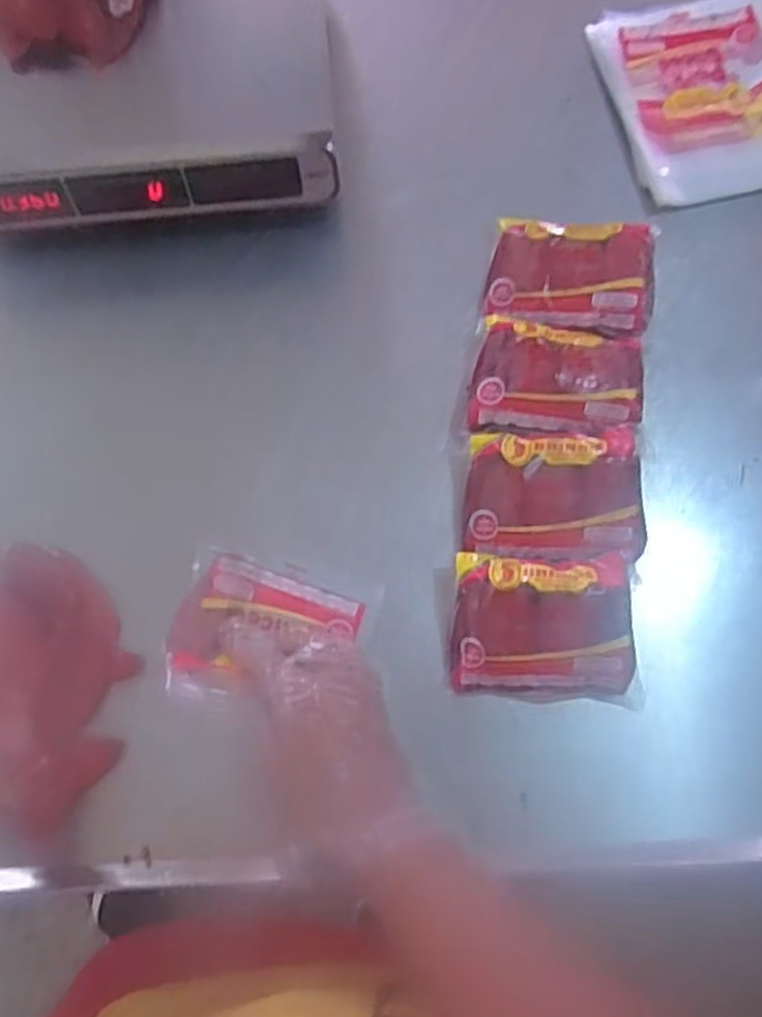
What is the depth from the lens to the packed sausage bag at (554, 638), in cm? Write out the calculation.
Edges: (448, 631), (633, 632)
True span across the line of sight ≈ 13.6 cm
Span in pixels = √((633 − 448)² + (632 − 631)²) = 185 px
Focal length ≈ 800 px
Depth = focal length × true span / span in pixels = 800 × 13.6 / 185 = 58.8 cm
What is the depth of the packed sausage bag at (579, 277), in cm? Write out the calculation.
Edges: (485, 277), (654, 282)
True span across the line of sight ≈ 14.1 cm
Span in pixels = √((654 − 485)² + (282 − 277)²) = 169 px
Depth = focal length × true span / span in pixels = 800 × 14.1 / 169 = 66.7 cm
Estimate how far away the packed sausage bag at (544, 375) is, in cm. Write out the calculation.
Edges: (470, 377), (643, 377)
True span across the line of sight ≈ 13.9 cm
Span in pixels = 643 − 470 = 173 px
Depth = focal length × true span / span in pixels = 800 × 13.9 / 173 = 64.3 cm
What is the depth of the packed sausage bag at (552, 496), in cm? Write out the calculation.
Edges: (459, 501), (643, 501)
True span across the line of sight ≈ 14.1 cm
Span in pixels = 643 − 459 = 184 px
Depth = focal length × true span / span in pixels = 800 × 14.1 / 184 = 61.3 cm
